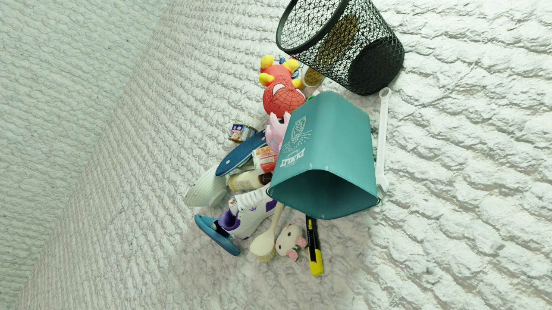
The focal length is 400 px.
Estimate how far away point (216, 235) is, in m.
1.147
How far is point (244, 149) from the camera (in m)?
1.175
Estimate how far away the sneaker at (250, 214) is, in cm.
108.8
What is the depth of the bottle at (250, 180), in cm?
117.9
